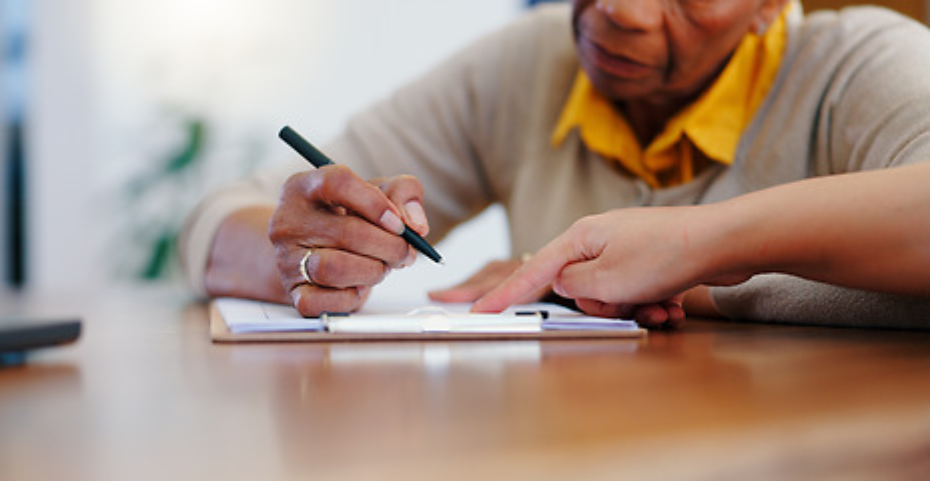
the black pen at [325, 161] physical width (cm):
0.9
the clipboard clip at [433, 323] longest dimension (cm):
11.4
more distant: the black pen at [325, 161] or the white paper document at [411, 319]:
black pen
